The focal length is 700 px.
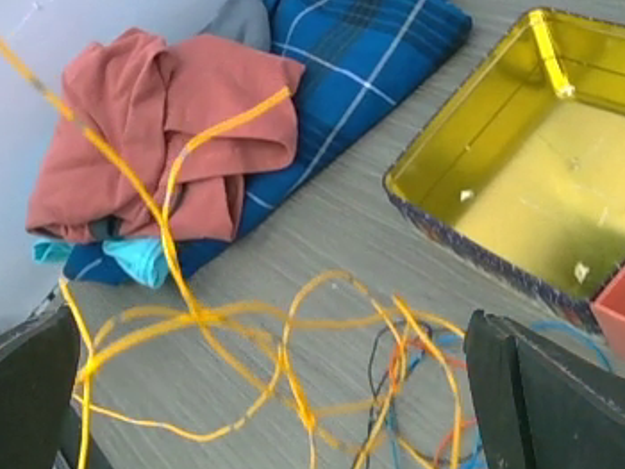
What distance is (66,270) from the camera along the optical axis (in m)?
0.627

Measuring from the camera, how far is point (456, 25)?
560mm

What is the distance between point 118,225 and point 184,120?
11.0 cm

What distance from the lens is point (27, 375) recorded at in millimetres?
119

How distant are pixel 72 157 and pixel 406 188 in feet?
0.937

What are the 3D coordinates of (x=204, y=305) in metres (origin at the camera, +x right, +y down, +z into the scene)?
(-0.089, 0.059, 0.572)

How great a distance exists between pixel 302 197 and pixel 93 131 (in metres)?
0.184

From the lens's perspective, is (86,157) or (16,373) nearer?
(16,373)

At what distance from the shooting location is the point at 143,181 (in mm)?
559

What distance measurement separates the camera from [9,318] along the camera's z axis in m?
0.743

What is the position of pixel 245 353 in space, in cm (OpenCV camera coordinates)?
(-5.1, 9.0, 52.5)

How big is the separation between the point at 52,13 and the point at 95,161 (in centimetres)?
17.2

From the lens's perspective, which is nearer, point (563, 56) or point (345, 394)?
point (345, 394)

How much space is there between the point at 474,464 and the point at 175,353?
0.858 ft

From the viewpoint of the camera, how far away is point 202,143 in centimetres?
54.9

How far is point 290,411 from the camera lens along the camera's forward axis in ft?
1.571

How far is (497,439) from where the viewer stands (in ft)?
0.454

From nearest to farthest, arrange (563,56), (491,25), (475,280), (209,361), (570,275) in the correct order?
(570,275) → (475,280) → (563,56) → (209,361) → (491,25)

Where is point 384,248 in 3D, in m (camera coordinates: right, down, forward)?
(0.052, 0.010, 0.512)

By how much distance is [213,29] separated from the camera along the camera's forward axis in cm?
66.2

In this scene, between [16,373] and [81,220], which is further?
[81,220]

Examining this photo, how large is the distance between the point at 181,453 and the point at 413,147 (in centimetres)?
27.6

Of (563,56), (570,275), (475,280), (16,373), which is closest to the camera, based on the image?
(16,373)
